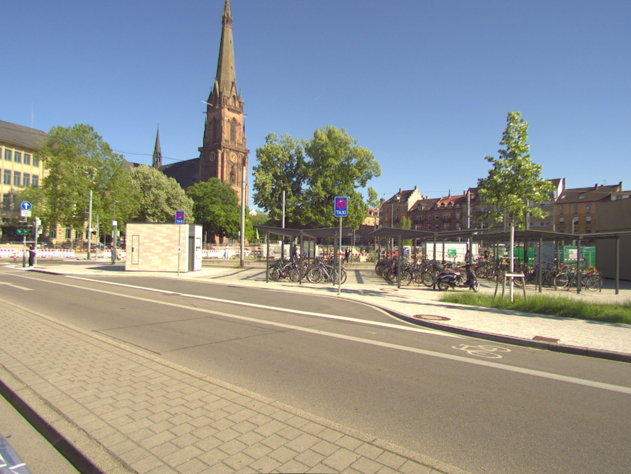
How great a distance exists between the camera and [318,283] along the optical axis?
18.1m

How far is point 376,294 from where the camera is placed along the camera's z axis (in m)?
14.2

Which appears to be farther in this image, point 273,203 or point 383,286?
point 273,203

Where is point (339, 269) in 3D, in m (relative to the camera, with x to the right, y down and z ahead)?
(1.08, 1.43, 17.83)

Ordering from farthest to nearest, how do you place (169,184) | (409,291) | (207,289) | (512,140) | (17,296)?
(169,184)
(409,291)
(207,289)
(512,140)
(17,296)

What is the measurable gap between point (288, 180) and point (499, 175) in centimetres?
5775

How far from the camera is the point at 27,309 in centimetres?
782

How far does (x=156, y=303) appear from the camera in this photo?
10.4 meters

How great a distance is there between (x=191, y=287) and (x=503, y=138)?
469 inches

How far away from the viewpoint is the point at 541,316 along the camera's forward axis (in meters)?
9.68

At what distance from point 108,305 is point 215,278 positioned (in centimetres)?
998

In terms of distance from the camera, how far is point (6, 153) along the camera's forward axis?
227ft

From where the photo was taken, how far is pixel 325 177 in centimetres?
6090

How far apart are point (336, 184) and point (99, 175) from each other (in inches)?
1476

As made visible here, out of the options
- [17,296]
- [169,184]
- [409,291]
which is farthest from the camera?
[169,184]

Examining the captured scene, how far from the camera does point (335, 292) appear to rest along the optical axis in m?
14.4

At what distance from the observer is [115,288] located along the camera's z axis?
14.4 metres

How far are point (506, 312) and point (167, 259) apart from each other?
18.3 metres

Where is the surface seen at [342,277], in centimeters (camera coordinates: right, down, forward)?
(121, 176, 1788)

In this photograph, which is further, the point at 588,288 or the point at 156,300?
the point at 588,288

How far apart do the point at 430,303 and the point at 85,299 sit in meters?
9.85

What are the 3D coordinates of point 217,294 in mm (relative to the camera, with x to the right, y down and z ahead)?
(-3209, 1833, 12742)
